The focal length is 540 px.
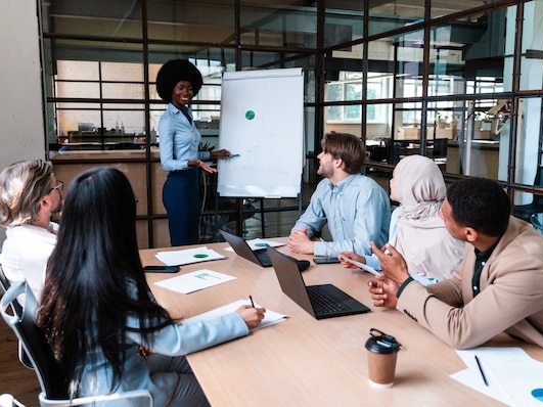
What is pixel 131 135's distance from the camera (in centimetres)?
448

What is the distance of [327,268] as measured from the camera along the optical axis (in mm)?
2340

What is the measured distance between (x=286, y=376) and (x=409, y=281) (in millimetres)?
547

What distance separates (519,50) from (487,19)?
0.34 meters

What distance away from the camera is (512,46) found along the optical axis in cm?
273

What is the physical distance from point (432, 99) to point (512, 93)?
27.6 inches

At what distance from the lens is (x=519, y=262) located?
1.47 metres

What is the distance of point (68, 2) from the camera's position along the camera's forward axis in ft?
14.0

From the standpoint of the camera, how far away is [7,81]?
4.09 m

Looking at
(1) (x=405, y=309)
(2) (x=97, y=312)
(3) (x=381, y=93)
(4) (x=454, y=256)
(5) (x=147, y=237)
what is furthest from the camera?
(5) (x=147, y=237)

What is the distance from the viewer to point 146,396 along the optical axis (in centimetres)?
153

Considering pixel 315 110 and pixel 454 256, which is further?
pixel 315 110

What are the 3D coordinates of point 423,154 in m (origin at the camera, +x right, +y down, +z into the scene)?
(0.97, -0.31, 3.43)

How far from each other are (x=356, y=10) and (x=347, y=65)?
17.0 inches

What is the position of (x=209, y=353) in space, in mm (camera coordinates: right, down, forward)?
(-174, 419, 1523)

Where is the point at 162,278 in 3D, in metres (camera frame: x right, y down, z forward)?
(-0.45, 0.31, 2.26)

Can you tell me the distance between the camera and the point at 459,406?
46.9 inches

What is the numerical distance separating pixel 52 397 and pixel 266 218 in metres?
3.50

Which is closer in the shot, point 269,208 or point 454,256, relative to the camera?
point 454,256

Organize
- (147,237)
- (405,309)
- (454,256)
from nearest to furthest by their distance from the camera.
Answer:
(405,309) → (454,256) → (147,237)

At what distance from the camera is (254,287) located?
2083 mm

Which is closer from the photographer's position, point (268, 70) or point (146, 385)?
point (146, 385)

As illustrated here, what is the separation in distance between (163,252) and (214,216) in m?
2.05
